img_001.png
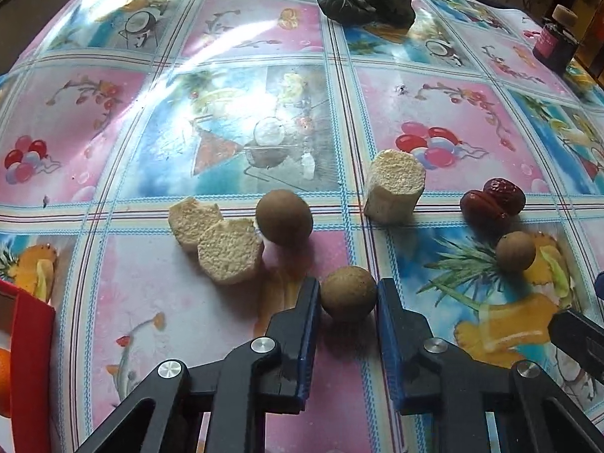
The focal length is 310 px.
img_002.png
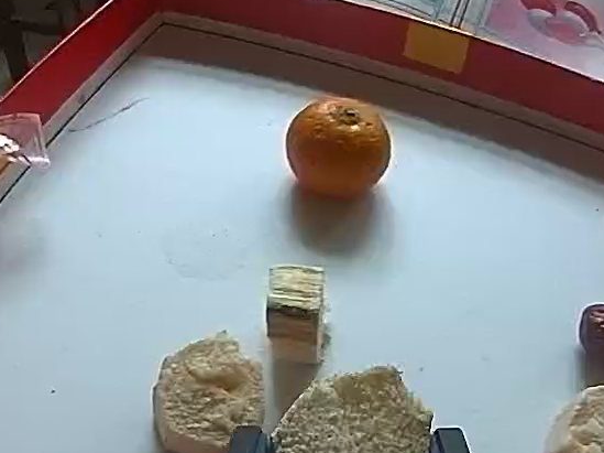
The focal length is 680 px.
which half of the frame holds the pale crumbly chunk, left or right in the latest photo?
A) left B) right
A) left
